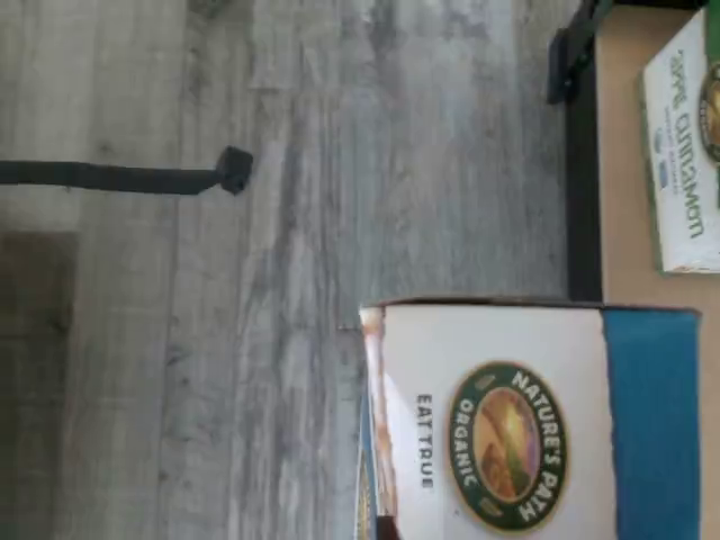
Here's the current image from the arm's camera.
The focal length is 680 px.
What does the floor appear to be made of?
The floor appears to be made of grey wood or wood-look planks.
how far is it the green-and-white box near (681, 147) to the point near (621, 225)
5.8 cm
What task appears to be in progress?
Handling packaged food boxes near a shelf.
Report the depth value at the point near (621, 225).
40.6 cm
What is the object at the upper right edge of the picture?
It is a white and green box labelled apple cinnamon.
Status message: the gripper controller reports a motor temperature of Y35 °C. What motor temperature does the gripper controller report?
The gripper controller reports a motor temperature of Y35 °C.
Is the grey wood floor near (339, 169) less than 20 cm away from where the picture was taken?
No
